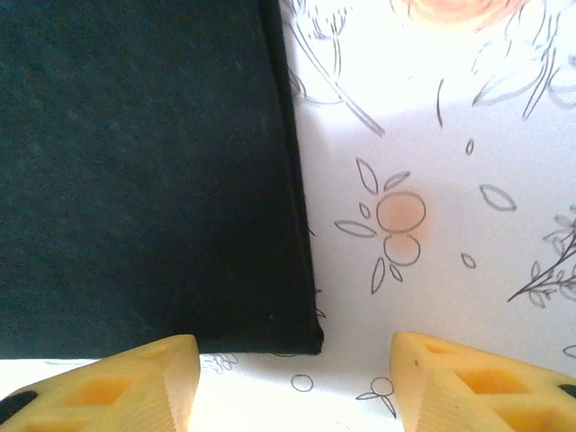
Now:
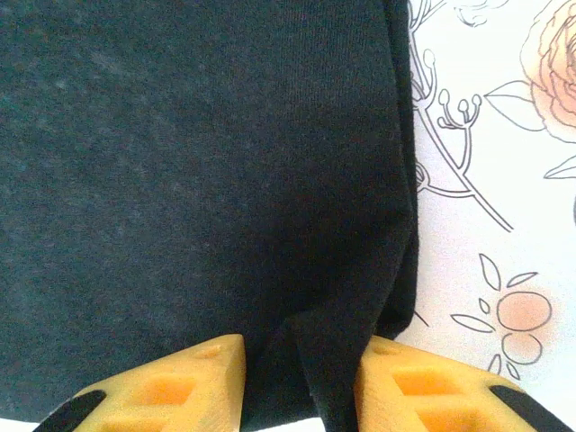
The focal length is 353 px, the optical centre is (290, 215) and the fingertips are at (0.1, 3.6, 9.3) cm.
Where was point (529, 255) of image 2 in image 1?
[401, 156]
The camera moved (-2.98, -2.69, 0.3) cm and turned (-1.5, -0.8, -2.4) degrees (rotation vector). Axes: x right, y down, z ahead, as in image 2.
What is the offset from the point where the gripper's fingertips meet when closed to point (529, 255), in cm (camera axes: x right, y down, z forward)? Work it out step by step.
In image 1: (401, 156)
Lens distortion: small
With the camera's turn undone = (401, 156) rotated by (1.5, 0.8, 2.4) degrees = (410, 151)
Shift in x = 410 - 529 = -119 px
Pixels from centre = 410 - 290 = 120 px
Depth = (focal length * move right - pixels from centre * move ahead) / shift = (353 * (-2.98) - 120 * 0.3) / (-119) = (-1051.94 - 36) / (-119) = -1087.94 / (-119) = 9.1 cm
Right of the camera = (x - centre x) * depth / focal length = (529 - 290) * 9.1 / 353 = 6.2 cm
Down from the camera = (y - centre y) * depth / focal length = (255 - 215) * 9.1 / 353 = 1.0 cm
From the fingertips = (right, down, depth) - fingertips = (6.2, 1.0, 9.1) - (0.1, 3.6, 9.3) = (6.1, -2.6, -0.2) cm
Between the fingers? no
